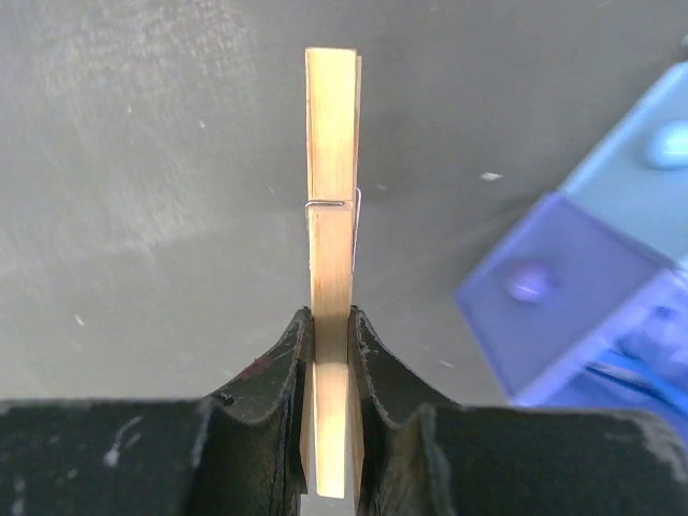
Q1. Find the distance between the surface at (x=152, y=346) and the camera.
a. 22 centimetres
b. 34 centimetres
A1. a. 22 centimetres

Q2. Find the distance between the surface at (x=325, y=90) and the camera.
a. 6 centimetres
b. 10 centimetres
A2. b. 10 centimetres

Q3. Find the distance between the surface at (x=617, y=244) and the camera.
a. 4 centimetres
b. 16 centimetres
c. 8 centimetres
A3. b. 16 centimetres

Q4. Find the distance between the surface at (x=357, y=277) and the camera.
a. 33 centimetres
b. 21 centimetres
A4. b. 21 centimetres

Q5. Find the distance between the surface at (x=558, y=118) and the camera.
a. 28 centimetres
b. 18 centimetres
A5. b. 18 centimetres

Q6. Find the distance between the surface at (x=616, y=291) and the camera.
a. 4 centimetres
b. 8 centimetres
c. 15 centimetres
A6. c. 15 centimetres

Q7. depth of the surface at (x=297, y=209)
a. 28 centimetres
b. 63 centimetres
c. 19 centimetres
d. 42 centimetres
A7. c. 19 centimetres

